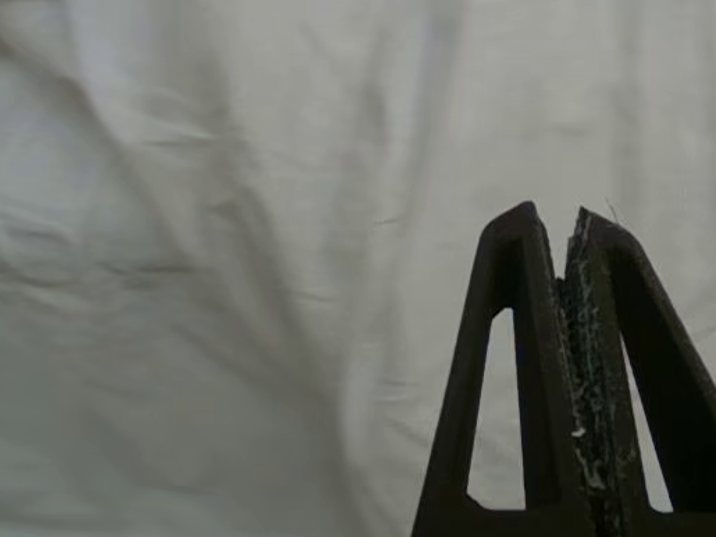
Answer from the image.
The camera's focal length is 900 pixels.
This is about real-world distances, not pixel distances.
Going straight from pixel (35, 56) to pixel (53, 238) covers 8 cm.
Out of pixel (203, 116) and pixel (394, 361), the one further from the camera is pixel (203, 116).
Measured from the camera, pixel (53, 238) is 42 cm away.
